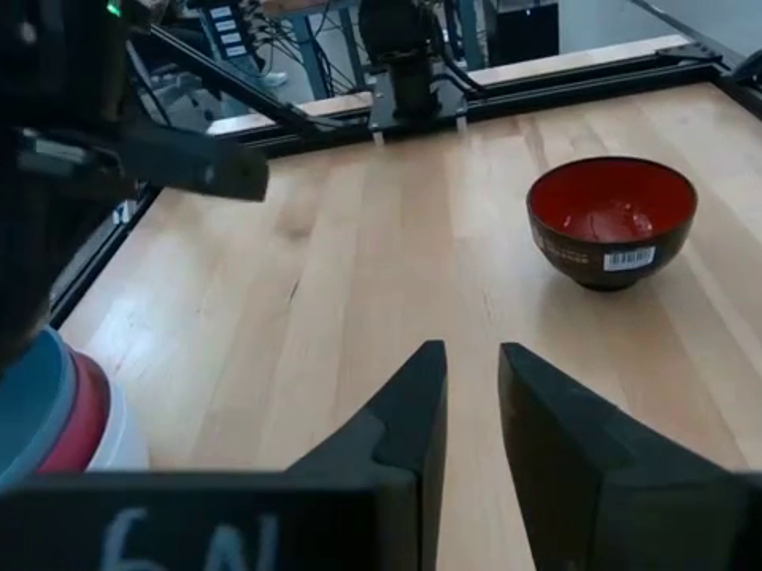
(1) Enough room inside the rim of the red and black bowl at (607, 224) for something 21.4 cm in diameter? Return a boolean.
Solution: false
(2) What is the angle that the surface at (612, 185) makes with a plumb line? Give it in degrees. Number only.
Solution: 34
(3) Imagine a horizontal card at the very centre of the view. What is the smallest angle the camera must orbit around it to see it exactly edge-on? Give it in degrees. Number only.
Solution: 38
